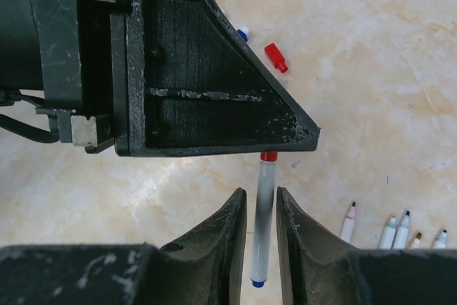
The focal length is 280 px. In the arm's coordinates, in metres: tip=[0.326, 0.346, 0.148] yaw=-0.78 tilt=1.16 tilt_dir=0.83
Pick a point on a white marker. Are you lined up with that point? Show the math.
White marker: pixel (266, 178)
Going straight down, the gripper lands at: (262, 194)
Error right in the picture ~ 0.003 m
Error up in the picture ~ 0.007 m
Picture right, in the arm's axes = (cos(yaw), sin(yaw)) = (cos(-0.78), sin(-0.78)) = (0.711, -0.703)
Picture up, in the arm's axes = (-sin(yaw), cos(yaw)) = (0.703, 0.711)
Move = error right * picture right + error up * picture up = 0.003 * (0.711, -0.703) + 0.007 * (0.703, 0.711) = (0.007, 0.003) m
Goal = tip + move = (0.326, 0.346) + (0.007, 0.003) = (0.333, 0.349) m
Distance to move = sqrt(0.007**2 + 0.003**2) = 0.008 m
Lined up (within 0.02 m)? 0.008 < 0.02, so yes
